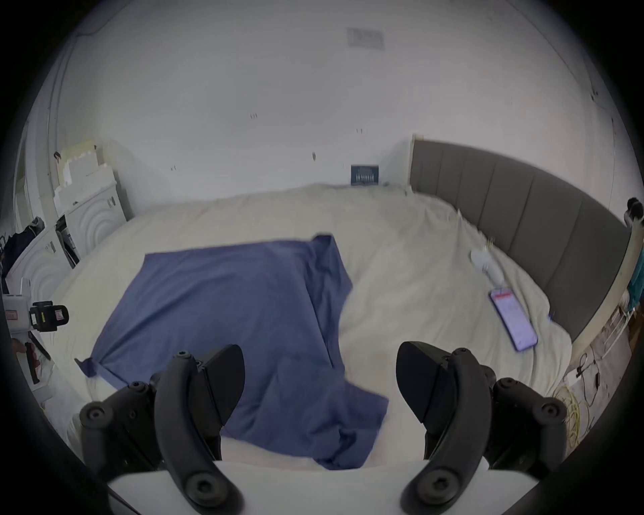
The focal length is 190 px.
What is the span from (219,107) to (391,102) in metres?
1.023

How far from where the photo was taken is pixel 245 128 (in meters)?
0.894

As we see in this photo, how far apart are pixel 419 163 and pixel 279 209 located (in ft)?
2.538

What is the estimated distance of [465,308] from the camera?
312mm

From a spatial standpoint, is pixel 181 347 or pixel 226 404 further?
pixel 181 347

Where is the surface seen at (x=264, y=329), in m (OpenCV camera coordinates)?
(-0.099, 0.122, 0.303)

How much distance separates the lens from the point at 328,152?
1.019 metres

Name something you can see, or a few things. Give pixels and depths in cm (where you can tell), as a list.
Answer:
- phone (512,320)
- grey headboard (522,217)
- loose sleeve (347,418): 18.3 cm

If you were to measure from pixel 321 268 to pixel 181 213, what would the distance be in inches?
36.80

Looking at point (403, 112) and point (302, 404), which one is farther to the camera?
point (403, 112)

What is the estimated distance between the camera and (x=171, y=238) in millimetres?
596

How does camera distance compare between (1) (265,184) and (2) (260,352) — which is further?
(1) (265,184)

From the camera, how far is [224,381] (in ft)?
0.238

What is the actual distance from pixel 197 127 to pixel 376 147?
44.64 inches

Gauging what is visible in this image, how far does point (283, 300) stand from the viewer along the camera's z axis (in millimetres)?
343

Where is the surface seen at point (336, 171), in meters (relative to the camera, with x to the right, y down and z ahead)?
(0.088, -0.528, 1.086)

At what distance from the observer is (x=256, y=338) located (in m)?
0.289

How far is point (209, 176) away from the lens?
1.032m
